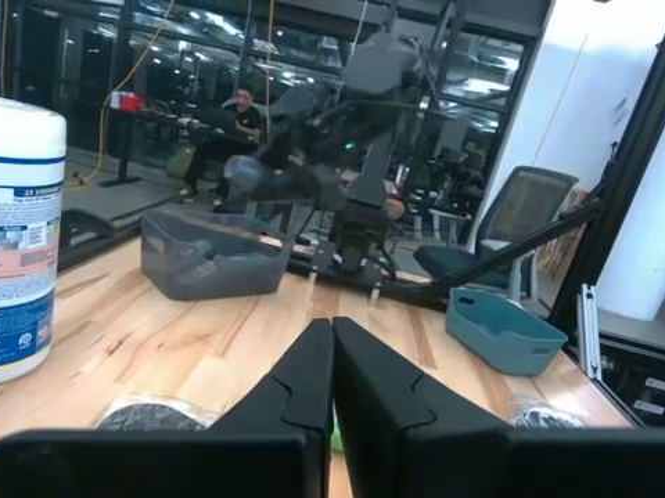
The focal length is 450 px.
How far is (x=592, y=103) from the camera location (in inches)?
137.67

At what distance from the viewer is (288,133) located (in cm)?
55.0

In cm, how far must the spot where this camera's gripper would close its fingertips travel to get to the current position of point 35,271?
32.3

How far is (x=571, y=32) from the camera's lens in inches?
138.42

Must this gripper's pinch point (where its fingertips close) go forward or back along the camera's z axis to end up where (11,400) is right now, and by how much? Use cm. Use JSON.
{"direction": "forward", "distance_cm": 21.4}

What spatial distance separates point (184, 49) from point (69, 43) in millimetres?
979

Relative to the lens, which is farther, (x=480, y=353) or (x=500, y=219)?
(x=500, y=219)

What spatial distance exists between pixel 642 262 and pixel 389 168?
360.8cm

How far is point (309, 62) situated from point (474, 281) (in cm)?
331.5

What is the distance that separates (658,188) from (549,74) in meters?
1.162

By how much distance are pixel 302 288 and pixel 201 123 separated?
3.209 meters

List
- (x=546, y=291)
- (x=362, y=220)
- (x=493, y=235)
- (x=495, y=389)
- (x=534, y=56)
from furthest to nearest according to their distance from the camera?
(x=534, y=56) > (x=493, y=235) > (x=546, y=291) > (x=362, y=220) > (x=495, y=389)

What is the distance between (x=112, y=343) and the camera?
1.424ft

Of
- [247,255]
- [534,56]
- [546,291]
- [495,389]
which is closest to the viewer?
[495,389]

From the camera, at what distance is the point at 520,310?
2.290 ft

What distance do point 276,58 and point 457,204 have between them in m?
2.086

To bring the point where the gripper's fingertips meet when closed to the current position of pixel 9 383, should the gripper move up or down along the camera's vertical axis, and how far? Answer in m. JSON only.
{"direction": "down", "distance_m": 0.090}

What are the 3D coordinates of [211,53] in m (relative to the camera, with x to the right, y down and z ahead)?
(-1.023, -1.650, 3.703)

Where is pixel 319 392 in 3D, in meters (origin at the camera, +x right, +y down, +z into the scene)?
(-0.002, 0.022, 0.068)

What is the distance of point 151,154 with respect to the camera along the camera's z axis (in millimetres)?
3709

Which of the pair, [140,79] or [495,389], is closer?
[495,389]

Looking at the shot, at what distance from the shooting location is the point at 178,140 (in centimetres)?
364.8

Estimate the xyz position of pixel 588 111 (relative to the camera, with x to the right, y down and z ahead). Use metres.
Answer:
(1.901, -1.029, 3.510)

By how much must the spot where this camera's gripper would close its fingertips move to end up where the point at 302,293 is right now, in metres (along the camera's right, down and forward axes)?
(-0.048, 0.050, 0.587)

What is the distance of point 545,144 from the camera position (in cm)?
358.9

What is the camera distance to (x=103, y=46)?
363.6 centimetres

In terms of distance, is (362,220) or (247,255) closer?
(247,255)
